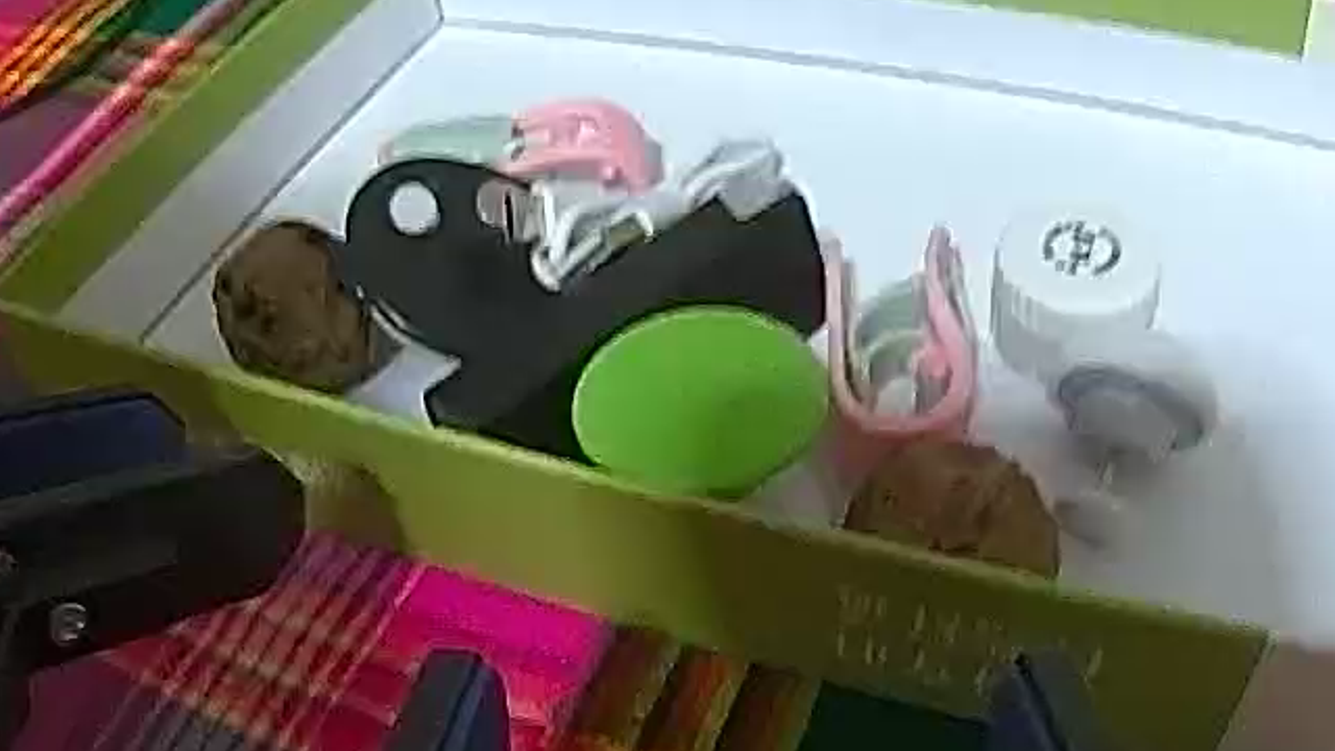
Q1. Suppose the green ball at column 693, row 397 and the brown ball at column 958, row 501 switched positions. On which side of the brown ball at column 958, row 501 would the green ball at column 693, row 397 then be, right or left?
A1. Right.

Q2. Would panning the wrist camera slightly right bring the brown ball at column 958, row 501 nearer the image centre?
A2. Yes.

